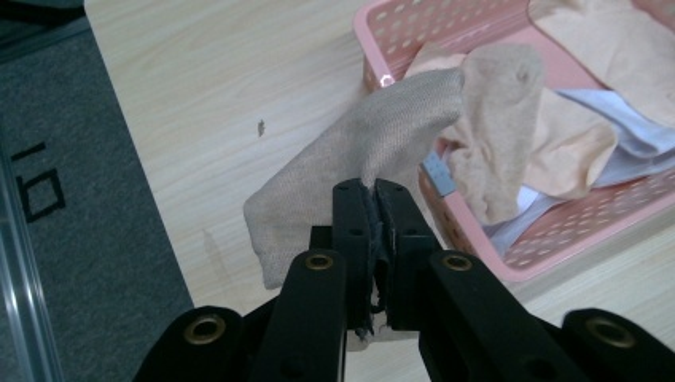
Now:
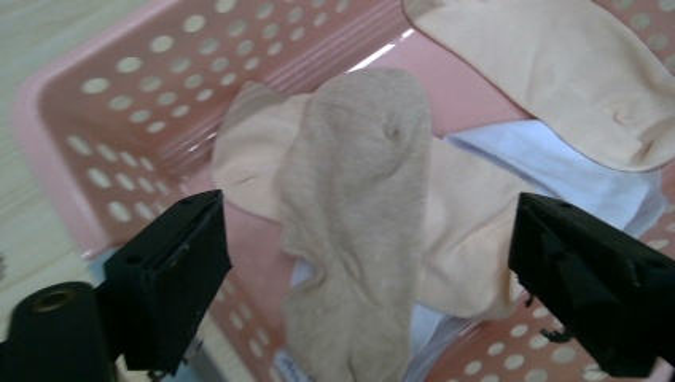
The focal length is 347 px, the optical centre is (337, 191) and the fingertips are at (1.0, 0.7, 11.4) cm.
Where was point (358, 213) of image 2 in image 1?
[493, 122]
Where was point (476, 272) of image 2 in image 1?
[565, 168]
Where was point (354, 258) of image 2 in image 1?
[488, 146]
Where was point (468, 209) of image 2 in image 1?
[563, 128]
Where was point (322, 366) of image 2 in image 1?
[474, 191]
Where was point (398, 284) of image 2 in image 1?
[513, 169]
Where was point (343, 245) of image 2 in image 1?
[482, 138]
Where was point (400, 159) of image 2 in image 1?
[523, 94]
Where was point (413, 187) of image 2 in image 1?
[528, 112]
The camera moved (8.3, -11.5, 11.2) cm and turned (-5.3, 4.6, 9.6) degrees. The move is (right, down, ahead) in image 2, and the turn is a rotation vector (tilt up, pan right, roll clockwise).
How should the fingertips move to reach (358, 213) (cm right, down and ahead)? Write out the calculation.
Same point in image 1: (493, 122)
Lens distortion: small
With the camera's turn undone = (493, 122) rotated by (5.3, -4.6, -9.6) degrees = (448, 68)
Parallax in y = 68 - 213 = -145 px
Pixels from centre = 68 - 191 = -123 px
Depth = (focal length × move down - pixels from centre × move ahead) / parallax = (347 × (-11.5) - (-123) × 11.2) / (-145) = (-3990.5 - (-1377.6)) / (-145) = -2612.9 / (-145) = 18.0 cm
Right of the camera = (x - centre x) × depth / focal length = (358 - 337) × 18.0 / 347 = 1.1 cm
Down from the camera = (y - centre y) × depth / focal length = (213 - 191) × 18.0 / 347 = 1.1 cm
From the fingertips = (right, down, depth) - fingertips = (1.1, 1.1, 18.0) - (1.0, 0.7, 11.4) = (0.1, 0.4, 6.6) cm
If I closed now, would that point be between the fingertips? no
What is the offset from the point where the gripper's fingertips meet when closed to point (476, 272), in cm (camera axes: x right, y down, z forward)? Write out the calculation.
Same point in image 1: (565, 168)
Lens distortion: small
With the camera's turn undone = (565, 168) rotated by (5.3, -4.6, -9.6) degrees = (521, 103)
Parallax in y = 103 - 272 = -169 px
Pixels from centre = 103 - 191 = -88 px
Depth = (focal length × move down - pixels from centre × move ahead) / parallax = (347 × (-11.5) - (-88) × 11.2) / (-169) = (-3990.5 - (-985.6)) / (-169) = -3004.9 / (-169) = 17.8 cm
Right of the camera = (x - centre x) × depth / focal length = (476 - 337) × 17.8 / 347 = 7.1 cm
Down from the camera = (y - centre y) × depth / focal length = (272 - 191) × 17.8 / 347 = 4.2 cm
From the fingertips = (right, down, depth) - fingertips = (7.1, 4.2, 17.8) - (1.0, 0.7, 11.4) = (6.1, 3.5, 6.4) cm
If I closed now, would that point be between the fingertips? no
